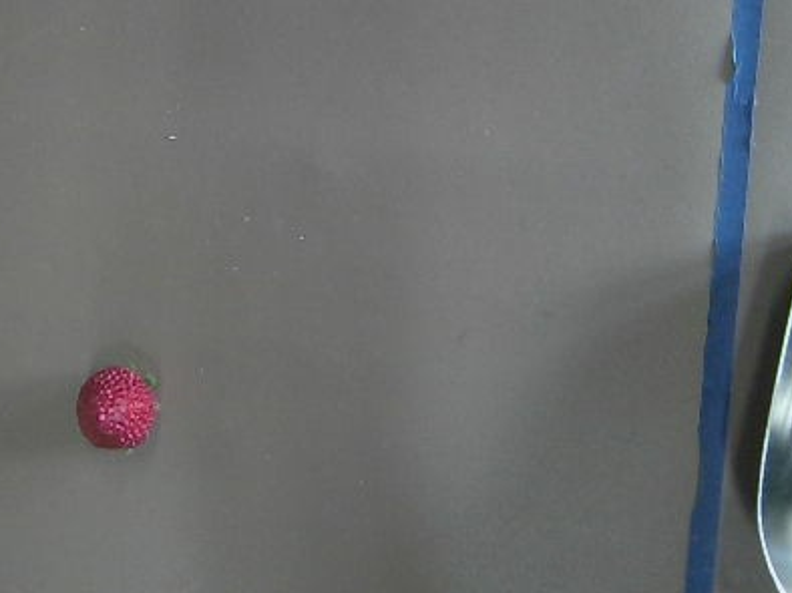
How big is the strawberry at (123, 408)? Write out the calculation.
Real span ≈ 3.1 cm
Endpoints: (77, 408), (157, 408)
Span in the image = 157 - 77 = 80 px
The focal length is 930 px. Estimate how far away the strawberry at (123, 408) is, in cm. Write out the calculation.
Depth = focal length * real span / span in the image = 930 * 3.1 / 80 = 36.0 cm
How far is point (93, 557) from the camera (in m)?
0.381
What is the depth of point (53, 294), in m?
0.386
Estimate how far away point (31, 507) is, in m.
0.386
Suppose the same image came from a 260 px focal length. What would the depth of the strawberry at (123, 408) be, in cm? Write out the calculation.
Depth = focal length * real span / span in the image = 260 * 3.1 / 80 = 10.1 cm
